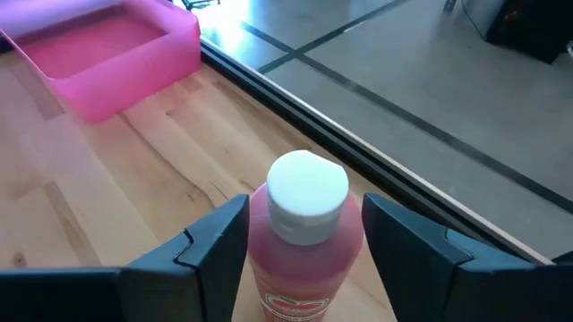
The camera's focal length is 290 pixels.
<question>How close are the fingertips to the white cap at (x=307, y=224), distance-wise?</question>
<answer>The separation between the fingertips and the white cap at (x=307, y=224) measures 16 millimeters.</answer>
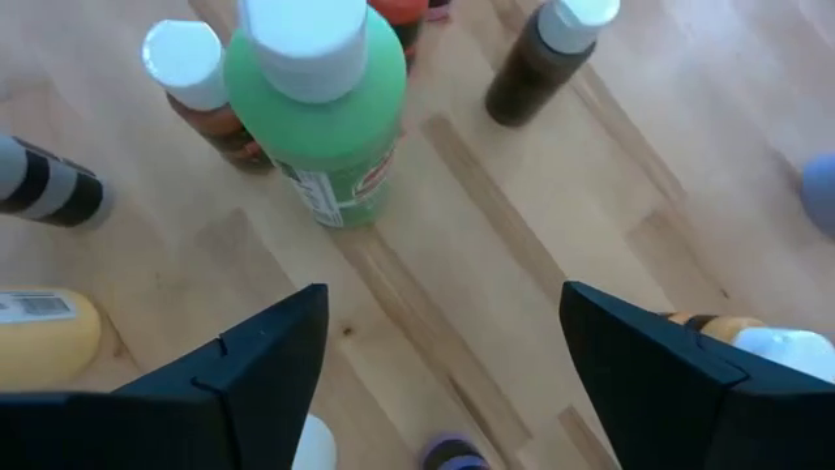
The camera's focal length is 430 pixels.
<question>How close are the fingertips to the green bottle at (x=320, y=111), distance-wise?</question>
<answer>The separation between the fingertips and the green bottle at (x=320, y=111) measures 60 millimeters.</answer>
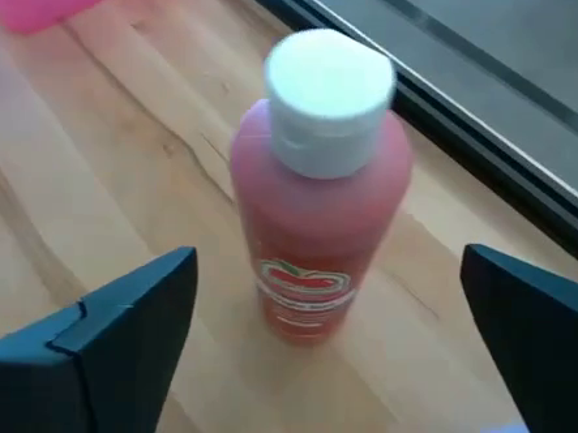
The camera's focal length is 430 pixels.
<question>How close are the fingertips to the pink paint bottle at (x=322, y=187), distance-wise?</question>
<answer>The separation between the fingertips and the pink paint bottle at (x=322, y=187) measures 23 millimeters.</answer>
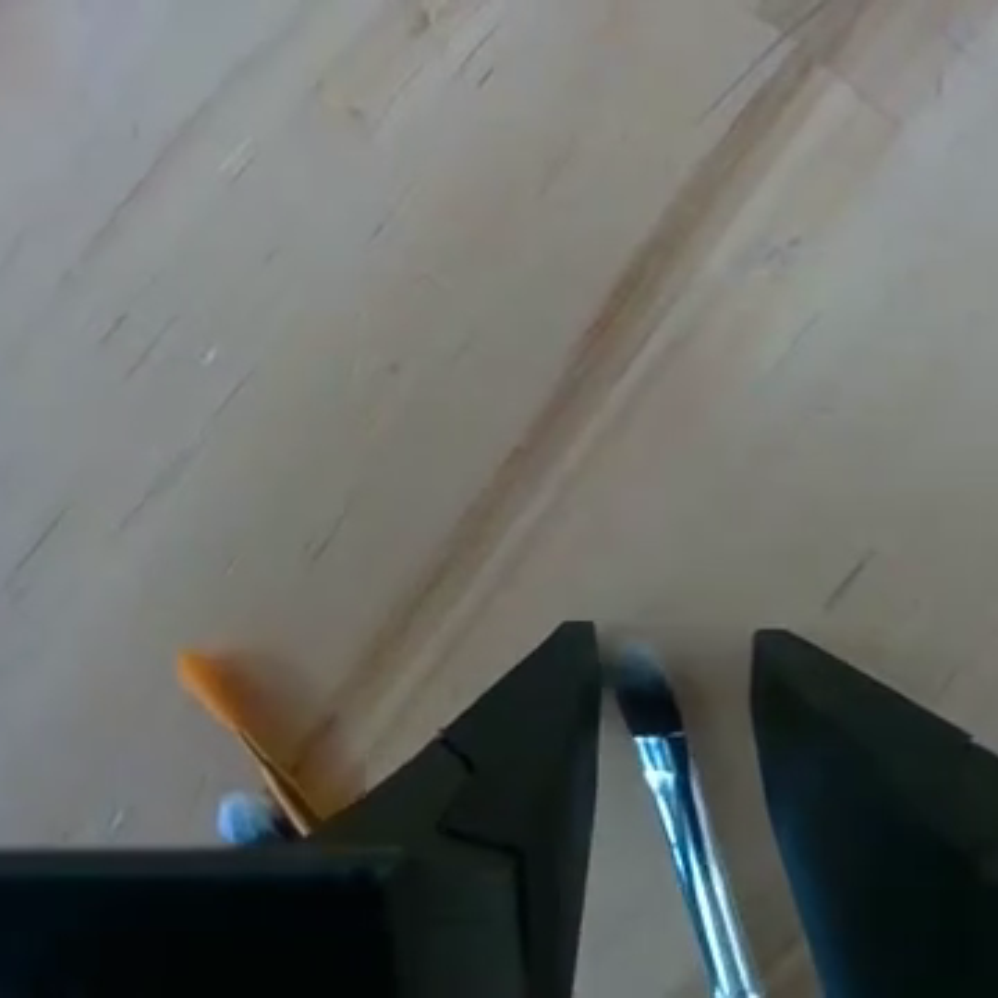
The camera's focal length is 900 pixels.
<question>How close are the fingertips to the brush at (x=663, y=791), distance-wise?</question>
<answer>The separation between the fingertips and the brush at (x=663, y=791) measures 15 millimeters.</answer>
